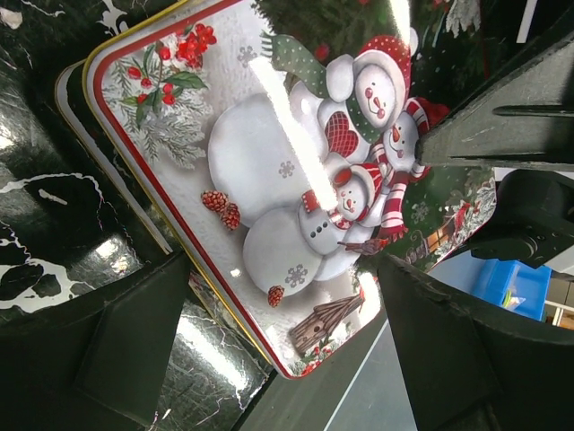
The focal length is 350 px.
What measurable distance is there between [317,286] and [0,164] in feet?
0.443

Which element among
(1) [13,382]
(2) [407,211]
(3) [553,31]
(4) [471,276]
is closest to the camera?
(1) [13,382]

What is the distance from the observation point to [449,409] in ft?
0.290

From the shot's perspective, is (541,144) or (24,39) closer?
(24,39)

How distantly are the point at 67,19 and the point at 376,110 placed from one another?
0.129 metres

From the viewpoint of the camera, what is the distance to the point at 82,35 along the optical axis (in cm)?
13.9

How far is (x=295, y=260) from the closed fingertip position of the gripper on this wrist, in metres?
0.006

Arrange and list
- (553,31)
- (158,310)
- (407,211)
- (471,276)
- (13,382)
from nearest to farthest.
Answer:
1. (13,382)
2. (158,310)
3. (553,31)
4. (407,211)
5. (471,276)

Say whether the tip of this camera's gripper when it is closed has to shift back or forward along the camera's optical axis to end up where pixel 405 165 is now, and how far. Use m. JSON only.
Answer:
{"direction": "forward", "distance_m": 0.020}

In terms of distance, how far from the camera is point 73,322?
0.075 metres

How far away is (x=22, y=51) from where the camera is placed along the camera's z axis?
0.127 m

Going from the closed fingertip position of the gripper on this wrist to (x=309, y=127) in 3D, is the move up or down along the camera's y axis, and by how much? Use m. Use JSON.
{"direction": "up", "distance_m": 0.055}

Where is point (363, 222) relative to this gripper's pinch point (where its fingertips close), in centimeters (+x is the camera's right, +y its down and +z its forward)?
(3.7, -1.8, 1.5)

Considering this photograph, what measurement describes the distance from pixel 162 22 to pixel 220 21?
0.68 inches

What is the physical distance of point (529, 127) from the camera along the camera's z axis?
0.152 metres

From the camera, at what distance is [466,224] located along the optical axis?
21.4 centimetres

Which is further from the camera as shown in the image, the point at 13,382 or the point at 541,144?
the point at 541,144

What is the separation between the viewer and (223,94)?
0.379ft

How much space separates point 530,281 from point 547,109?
2.608 ft

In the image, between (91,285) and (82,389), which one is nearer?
(82,389)

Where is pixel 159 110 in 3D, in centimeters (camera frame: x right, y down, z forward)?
(-4.0, -3.3, 10.7)

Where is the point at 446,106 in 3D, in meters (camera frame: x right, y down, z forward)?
(0.082, -0.058, 0.179)

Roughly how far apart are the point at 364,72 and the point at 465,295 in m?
0.096

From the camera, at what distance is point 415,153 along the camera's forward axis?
0.544ft

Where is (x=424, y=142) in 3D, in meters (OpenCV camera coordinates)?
(0.059, -0.033, 0.152)

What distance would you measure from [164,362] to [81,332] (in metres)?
0.058

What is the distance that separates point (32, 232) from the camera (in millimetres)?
139
